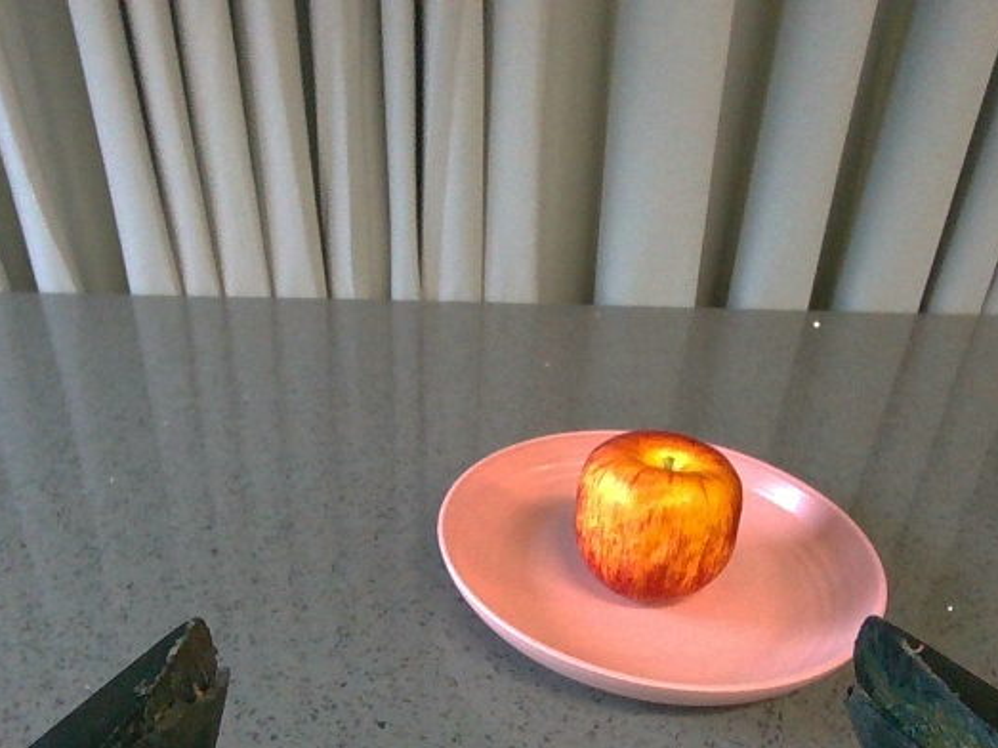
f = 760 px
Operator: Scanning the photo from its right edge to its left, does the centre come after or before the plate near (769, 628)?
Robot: after
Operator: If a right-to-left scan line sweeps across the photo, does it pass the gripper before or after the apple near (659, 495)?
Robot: after
